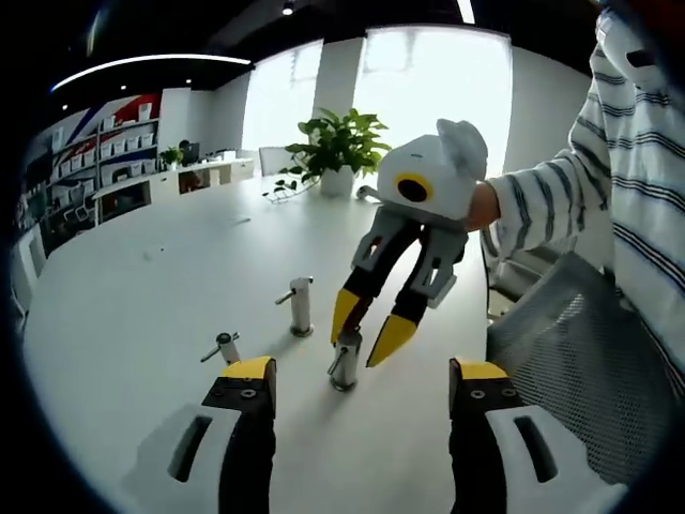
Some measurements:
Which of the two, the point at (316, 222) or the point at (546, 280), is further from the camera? The point at (316, 222).
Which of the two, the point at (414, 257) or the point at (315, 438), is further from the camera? The point at (414, 257).
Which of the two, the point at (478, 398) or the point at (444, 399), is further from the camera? The point at (444, 399).
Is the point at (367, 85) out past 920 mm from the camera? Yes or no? Yes.
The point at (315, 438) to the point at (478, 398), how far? 139 mm.
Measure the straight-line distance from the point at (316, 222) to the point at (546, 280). 515 mm.
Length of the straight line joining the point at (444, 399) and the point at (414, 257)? 311 mm.
